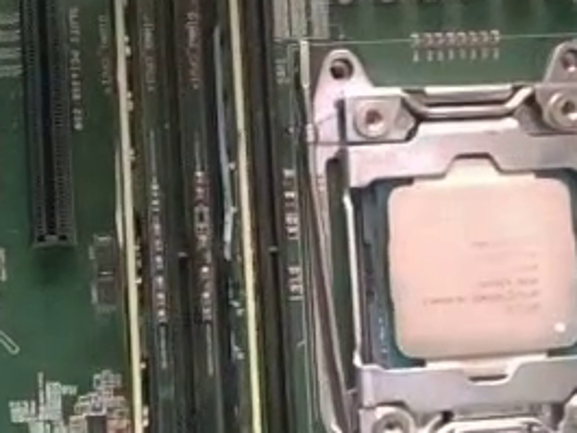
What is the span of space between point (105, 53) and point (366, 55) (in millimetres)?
61

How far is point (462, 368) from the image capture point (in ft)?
0.656

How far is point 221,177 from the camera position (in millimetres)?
195

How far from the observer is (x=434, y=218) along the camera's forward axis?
7.83 inches

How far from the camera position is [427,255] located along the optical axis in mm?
199

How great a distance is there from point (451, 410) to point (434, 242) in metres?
0.038

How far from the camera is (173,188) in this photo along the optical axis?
19.3 centimetres

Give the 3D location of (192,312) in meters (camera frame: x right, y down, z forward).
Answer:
(-0.022, 0.021, 0.194)

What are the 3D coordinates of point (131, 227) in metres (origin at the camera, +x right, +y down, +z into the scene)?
(-0.035, 0.002, 0.191)

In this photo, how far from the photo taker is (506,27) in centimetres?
20.9

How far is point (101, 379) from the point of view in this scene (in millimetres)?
193

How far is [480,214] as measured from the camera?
201 millimetres

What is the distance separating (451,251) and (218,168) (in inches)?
2.19

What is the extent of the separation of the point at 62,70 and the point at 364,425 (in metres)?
0.104

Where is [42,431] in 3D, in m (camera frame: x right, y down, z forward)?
(-0.055, 0.048, 0.191)

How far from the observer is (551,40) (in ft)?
0.691

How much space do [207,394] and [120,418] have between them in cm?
2.1

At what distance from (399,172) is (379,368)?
4.4 cm
